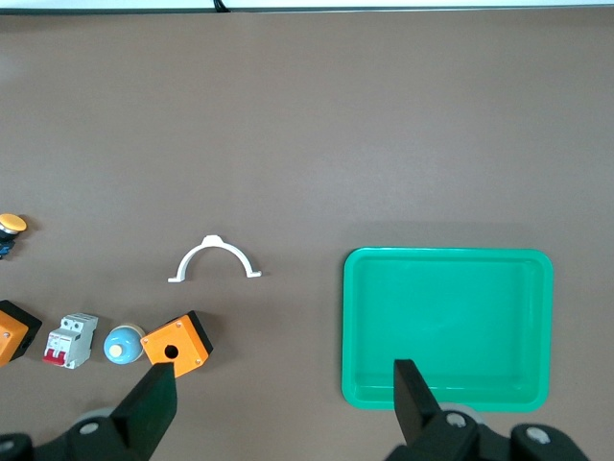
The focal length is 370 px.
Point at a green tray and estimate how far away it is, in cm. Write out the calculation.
Pixel: (465, 312)
Edges: (343, 327), (549, 330)
Size in the image = sqrt((549 - 343)^2 + (330 - 327)^2) = 206 px
Real size: about 33.0 cm
Depth = focal length * real size / size in the image = 370 * 33.0 / 206 = 59.3 cm
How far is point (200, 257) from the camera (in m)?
0.62
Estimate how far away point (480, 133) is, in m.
0.60
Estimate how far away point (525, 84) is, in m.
0.60
